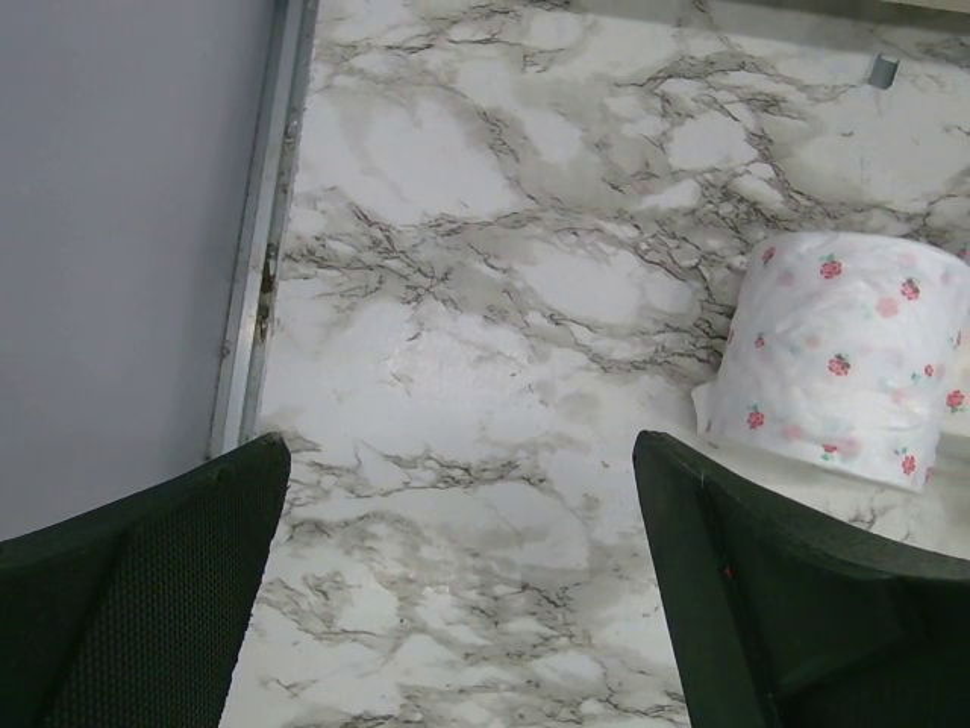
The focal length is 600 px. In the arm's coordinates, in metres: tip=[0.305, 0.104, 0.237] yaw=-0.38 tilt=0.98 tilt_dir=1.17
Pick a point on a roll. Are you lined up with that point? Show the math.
Roll: at (837, 378)
Where the gripper would land if it went straight down: (469, 439)
Gap right in the image ≈ 0.174 m
Gap up in the image ≈ 0.028 m
Image right, in the arm's axes = (cos(yaw), sin(yaw)) = (cos(-0.38), sin(-0.38)) = (0.929, -0.371)
Image up, in the arm's axes = (-sin(yaw), cos(yaw)) = (0.371, 0.929)
Move = gap right × image right + gap up × image up = 0.174 × (0.929, -0.371) + 0.028 × (0.371, 0.929) = (0.172, -0.039) m
New position = tip + move = (0.305, 0.104) + (0.172, -0.039) = (0.477, 0.065) m
Distance to move = √(0.172² + (-0.039)²) = 0.176 m
Lined up (within 0.02 m)? 0.176 ≥ 0.02, so no
